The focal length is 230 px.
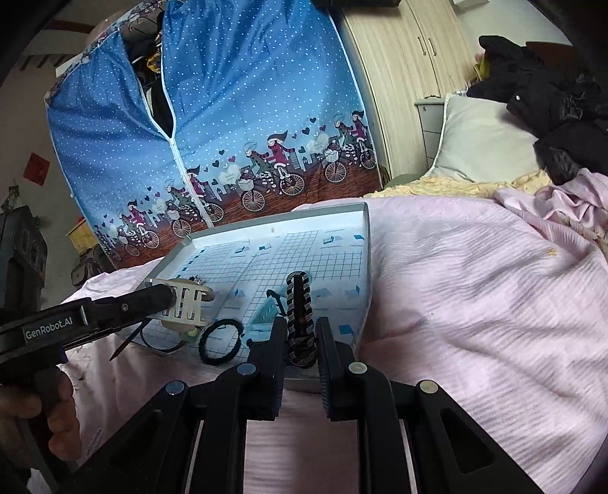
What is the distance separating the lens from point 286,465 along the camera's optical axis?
0.370 feet

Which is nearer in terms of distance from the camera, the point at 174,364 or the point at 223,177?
the point at 174,364

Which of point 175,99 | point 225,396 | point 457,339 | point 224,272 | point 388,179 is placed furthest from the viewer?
point 388,179

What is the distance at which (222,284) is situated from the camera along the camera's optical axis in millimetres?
306

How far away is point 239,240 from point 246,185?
564 mm

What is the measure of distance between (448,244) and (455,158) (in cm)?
40.4

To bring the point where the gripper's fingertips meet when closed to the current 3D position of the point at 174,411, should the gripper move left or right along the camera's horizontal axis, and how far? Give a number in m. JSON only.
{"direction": "left", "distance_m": 0.039}

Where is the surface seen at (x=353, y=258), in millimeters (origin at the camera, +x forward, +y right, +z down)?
(265, 61, -7)

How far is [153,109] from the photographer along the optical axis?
677 mm

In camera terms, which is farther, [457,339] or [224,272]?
[224,272]

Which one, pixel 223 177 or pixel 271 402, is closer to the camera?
pixel 271 402

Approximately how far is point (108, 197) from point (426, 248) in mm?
1281

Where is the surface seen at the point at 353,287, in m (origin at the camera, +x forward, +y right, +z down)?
(0.230, 0.053, 0.022)

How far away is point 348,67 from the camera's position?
26.59 inches

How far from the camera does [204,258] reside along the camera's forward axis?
0.389 m

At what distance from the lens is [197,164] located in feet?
2.644

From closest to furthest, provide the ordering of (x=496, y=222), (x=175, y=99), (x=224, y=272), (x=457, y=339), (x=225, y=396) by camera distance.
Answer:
(x=225, y=396) → (x=457, y=339) → (x=496, y=222) → (x=224, y=272) → (x=175, y=99)

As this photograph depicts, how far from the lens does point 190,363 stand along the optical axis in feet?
0.676

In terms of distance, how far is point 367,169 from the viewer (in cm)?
93.4

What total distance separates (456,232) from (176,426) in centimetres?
28.7

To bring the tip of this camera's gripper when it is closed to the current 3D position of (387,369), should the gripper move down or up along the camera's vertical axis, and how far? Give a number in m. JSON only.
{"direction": "down", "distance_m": 0.036}

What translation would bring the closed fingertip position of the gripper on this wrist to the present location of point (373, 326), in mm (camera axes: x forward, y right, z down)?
(42, 56, 12)

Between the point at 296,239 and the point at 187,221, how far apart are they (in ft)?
2.633

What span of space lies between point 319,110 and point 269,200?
0.419m

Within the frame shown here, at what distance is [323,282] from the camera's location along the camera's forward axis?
24.9 centimetres

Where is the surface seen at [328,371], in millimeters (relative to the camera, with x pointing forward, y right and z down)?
(79, 10, 39)

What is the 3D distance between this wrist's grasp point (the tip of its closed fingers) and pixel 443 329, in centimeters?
10.3
